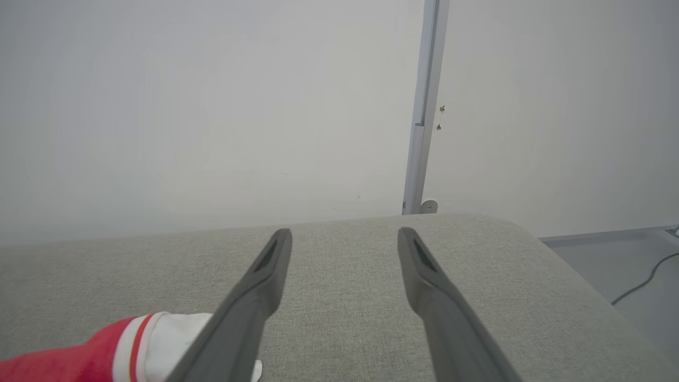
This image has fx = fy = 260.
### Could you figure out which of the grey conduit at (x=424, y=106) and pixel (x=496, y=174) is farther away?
pixel (x=496, y=174)

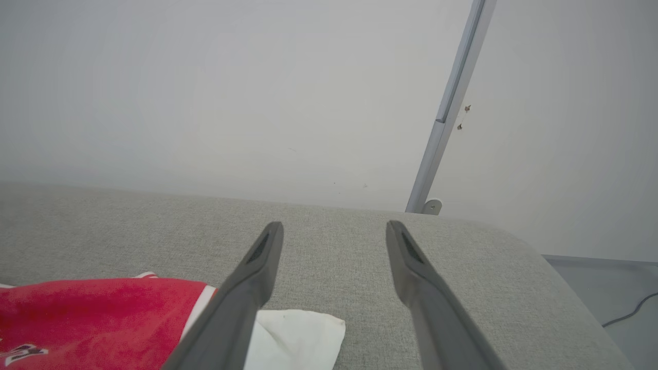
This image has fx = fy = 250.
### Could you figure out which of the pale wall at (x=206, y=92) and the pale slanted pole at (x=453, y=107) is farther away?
the pale slanted pole

